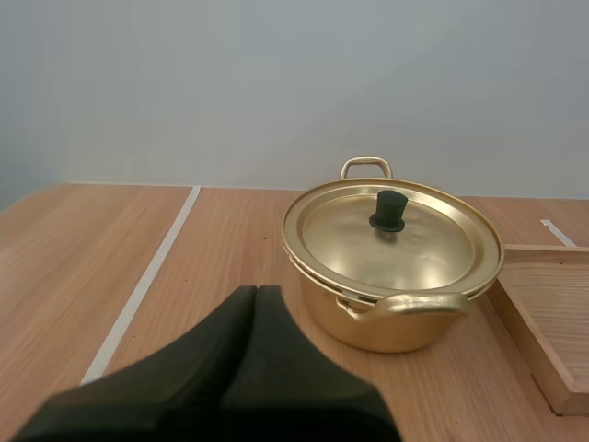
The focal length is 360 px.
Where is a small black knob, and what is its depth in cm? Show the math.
Location: (388, 209)
Opposite edges: (383, 231), (396, 192)
Apparent size = √((396 − 383)² + (231 − 192)²) = 41 px
Physical size ≈ 3.2 cm
Depth = focal length × physical size ÷ apparent size = 360 × 3.2 ÷ 41 = 28.1 cm
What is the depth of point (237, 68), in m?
0.416
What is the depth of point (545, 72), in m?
0.411
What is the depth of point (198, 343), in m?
0.079
